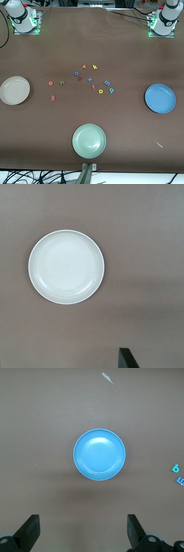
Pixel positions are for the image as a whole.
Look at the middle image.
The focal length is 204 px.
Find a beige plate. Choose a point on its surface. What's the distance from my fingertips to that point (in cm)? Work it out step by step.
Where the fingertips would meet: pixel (60, 352), depth ≈ 16.4 cm
Beige plate: pixel (66, 266), depth ≈ 55.1 cm
Forward = object depth − fingertip depth = 55.1 − 16.4 = 38.7 cm
Right of the fingertips ≈ -0.9 cm
Down from the fingertips ≈ -9.1 cm
Total distance = √(forward² + right² + down²) = √(38.7² + (-0.9)² + (-9.1)²) = 39.8 cm
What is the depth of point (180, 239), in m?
0.54
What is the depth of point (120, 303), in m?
0.58
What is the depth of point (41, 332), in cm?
59.9
